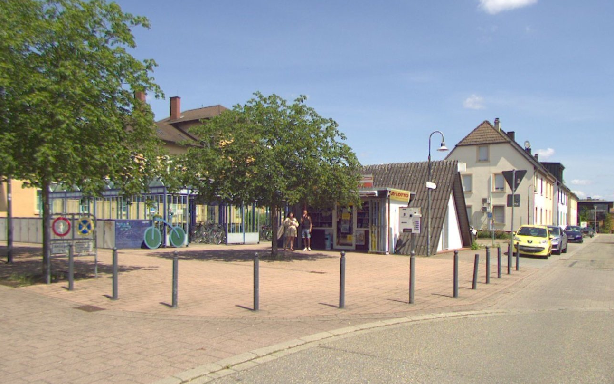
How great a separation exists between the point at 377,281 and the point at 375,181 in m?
12.7

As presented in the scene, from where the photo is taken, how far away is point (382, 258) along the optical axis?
17.0 metres

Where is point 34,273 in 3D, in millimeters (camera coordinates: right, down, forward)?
(-6405, 1845, 11064)

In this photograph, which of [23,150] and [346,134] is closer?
[23,150]

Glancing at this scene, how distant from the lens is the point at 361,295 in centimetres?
872

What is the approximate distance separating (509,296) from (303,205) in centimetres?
1072

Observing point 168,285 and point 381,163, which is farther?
point 381,163

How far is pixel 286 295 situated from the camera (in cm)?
854

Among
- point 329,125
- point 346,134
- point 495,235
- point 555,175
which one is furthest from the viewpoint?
point 555,175

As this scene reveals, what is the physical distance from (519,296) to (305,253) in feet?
33.8

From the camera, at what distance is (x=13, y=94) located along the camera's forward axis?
376 inches

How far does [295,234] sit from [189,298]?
41.3 ft

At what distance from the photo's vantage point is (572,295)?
9507 mm

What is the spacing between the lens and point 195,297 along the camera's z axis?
8366mm

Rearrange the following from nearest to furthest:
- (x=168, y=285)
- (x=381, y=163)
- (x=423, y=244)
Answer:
(x=168, y=285) → (x=423, y=244) → (x=381, y=163)

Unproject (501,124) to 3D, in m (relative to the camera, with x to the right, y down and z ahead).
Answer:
(20.36, -6.74, 49.62)

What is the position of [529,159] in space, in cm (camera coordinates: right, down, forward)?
(2055, -283, 4369)

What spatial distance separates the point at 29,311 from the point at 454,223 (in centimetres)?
1920

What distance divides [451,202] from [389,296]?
584 inches

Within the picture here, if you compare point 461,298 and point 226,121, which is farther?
point 226,121

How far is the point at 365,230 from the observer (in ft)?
68.6

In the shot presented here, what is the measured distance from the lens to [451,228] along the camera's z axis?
72.9 feet

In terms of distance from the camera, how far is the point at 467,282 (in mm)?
11105
